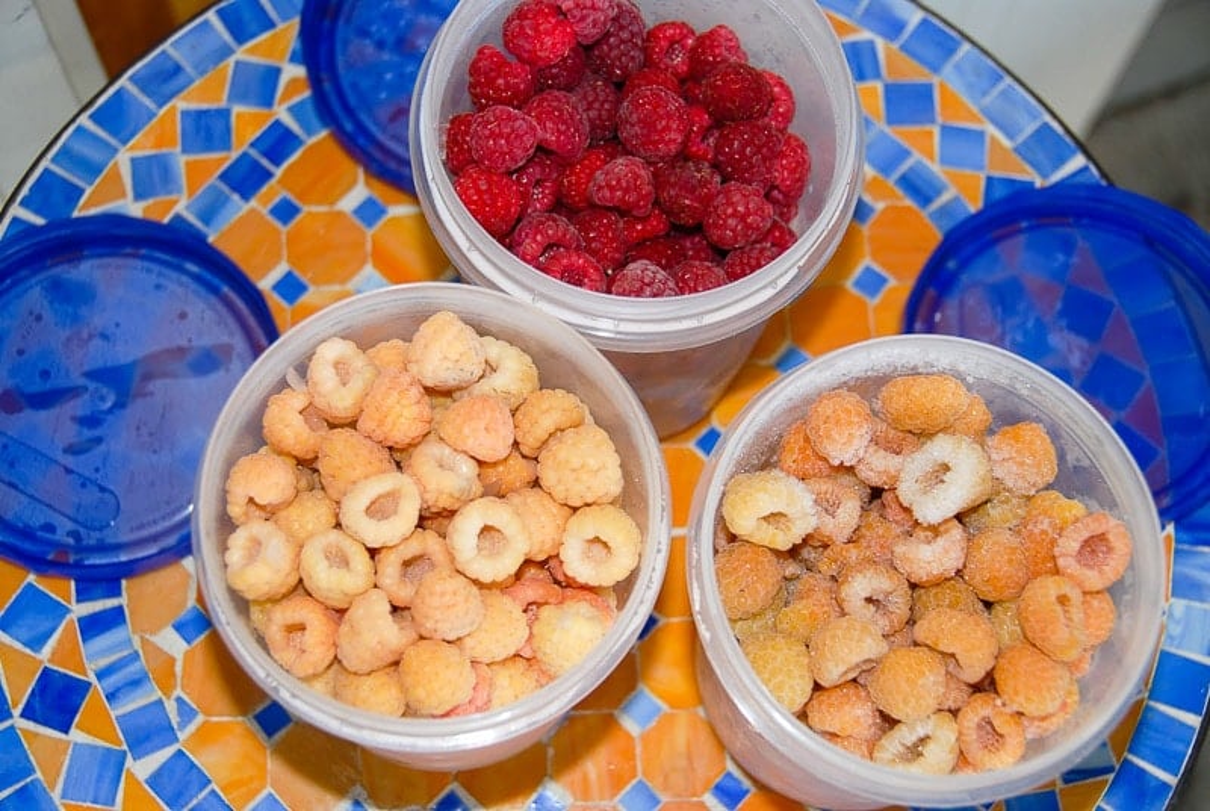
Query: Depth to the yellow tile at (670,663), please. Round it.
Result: The yellow tile at (670,663) sits about 21 inches away.
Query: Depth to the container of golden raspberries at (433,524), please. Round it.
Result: Maybe 19 inches.
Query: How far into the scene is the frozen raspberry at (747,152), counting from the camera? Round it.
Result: The depth is 21 inches.
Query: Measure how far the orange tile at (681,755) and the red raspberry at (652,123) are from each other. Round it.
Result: Approximately 7 inches.
